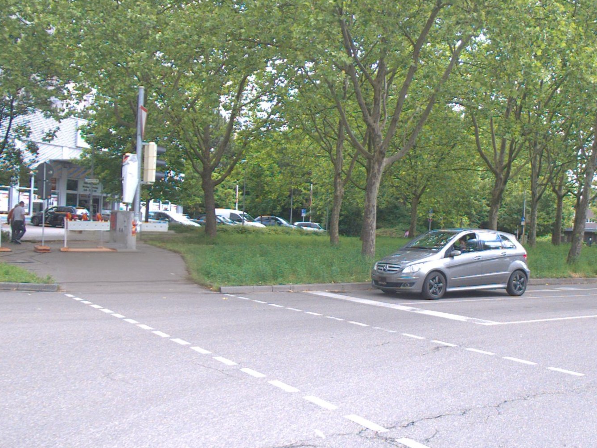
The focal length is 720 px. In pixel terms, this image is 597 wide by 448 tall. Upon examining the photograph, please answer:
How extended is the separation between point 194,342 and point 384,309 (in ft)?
17.7

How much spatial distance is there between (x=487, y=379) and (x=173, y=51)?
42.7 ft

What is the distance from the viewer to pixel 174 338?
382 inches

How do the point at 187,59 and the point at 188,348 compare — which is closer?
the point at 188,348

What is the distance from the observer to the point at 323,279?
18238 millimetres

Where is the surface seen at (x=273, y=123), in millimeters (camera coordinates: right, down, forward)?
(-1252, -4819, 36582)

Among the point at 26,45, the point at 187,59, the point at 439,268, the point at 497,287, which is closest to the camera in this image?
the point at 439,268

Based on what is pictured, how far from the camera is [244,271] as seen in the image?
17.4 meters

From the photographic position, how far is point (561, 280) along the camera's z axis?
884 inches

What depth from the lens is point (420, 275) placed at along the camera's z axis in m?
16.0

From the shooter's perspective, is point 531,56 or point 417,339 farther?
point 531,56

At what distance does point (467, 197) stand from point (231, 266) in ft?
139

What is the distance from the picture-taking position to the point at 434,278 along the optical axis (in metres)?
16.2

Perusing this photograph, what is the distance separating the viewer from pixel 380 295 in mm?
16586

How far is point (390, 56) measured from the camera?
17.0 metres

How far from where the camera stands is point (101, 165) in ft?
126

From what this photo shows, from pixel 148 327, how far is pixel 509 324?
5874mm

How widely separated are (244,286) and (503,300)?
5934 millimetres

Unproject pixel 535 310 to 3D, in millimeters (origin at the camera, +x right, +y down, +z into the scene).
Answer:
(4680, 1639, 13958)

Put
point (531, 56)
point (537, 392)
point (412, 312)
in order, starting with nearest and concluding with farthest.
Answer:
point (537, 392)
point (412, 312)
point (531, 56)

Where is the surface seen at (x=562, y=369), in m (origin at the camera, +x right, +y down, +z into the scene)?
(3.04, 1.59, 8.10)

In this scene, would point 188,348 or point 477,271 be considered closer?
point 188,348

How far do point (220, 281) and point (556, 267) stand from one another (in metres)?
12.4
